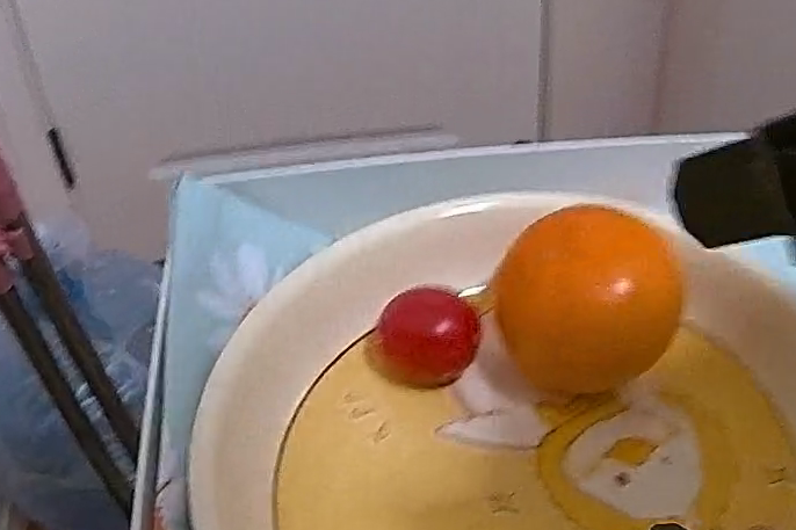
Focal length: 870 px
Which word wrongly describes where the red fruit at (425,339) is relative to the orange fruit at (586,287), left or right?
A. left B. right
B.
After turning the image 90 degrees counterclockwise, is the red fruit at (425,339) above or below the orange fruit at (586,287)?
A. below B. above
A.
